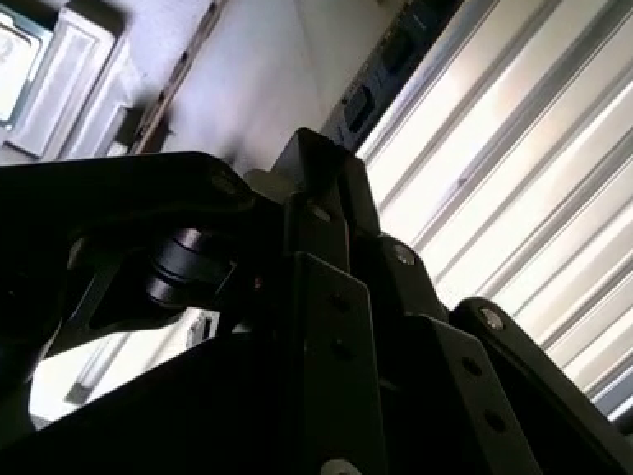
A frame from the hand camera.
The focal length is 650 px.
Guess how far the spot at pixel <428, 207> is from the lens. 24.6 centimetres
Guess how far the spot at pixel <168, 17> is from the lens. 19.6 centimetres
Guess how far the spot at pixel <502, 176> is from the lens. 24.1 centimetres
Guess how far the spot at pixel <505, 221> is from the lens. 25.1 centimetres
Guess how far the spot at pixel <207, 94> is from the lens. 21.1 centimetres
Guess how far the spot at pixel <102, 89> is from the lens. 20.4 centimetres
